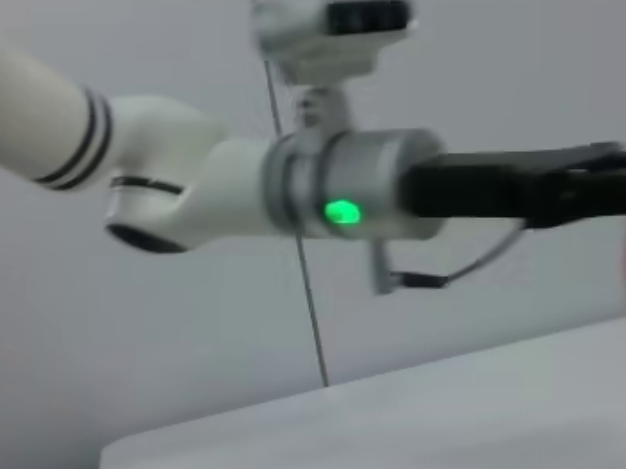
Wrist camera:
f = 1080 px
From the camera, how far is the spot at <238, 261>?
0.90 m
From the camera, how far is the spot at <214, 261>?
0.89 m
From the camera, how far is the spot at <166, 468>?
0.78 m
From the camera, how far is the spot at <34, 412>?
0.87 m
